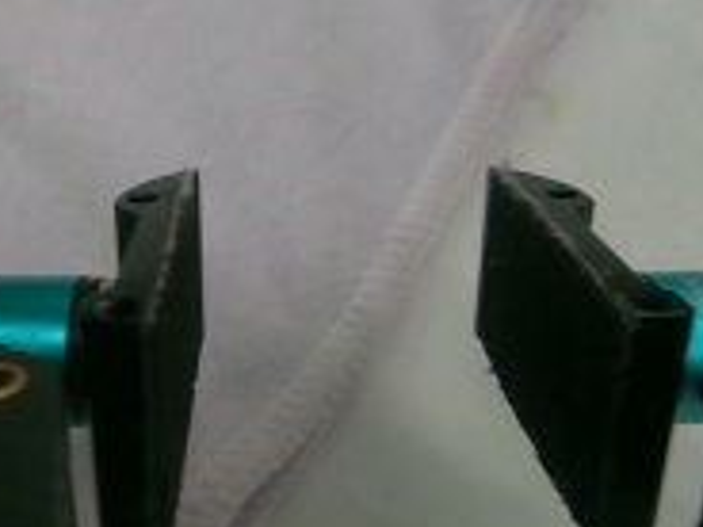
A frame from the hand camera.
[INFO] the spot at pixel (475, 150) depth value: 16.1 centimeters
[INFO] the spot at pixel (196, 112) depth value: 16.4 centimeters
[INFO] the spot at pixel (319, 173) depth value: 15.6 centimeters
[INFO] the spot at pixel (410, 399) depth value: 13.2 centimeters
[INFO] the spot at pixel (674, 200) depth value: 15.7 centimeters
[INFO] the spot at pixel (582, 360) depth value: 7.9 centimeters
